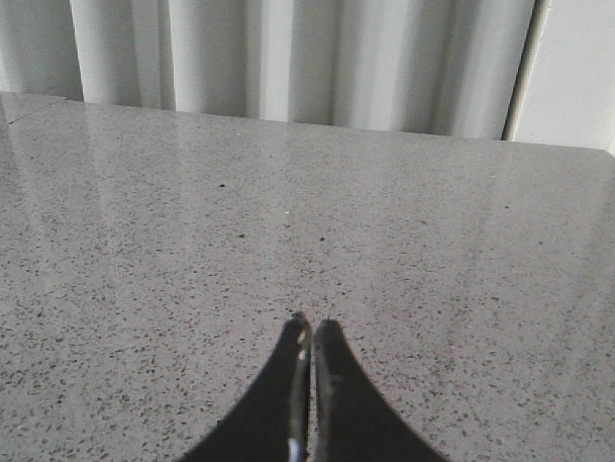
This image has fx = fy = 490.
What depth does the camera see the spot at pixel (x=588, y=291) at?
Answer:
approx. 32.8 cm
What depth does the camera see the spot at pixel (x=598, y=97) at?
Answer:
approx. 56.1 cm
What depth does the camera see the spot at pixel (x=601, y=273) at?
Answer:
approx. 34.9 cm
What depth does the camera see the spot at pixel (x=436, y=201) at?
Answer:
approx. 43.8 cm
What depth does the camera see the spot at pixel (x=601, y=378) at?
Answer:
approx. 25.9 cm
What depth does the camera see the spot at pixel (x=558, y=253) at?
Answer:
approx. 37.0 cm
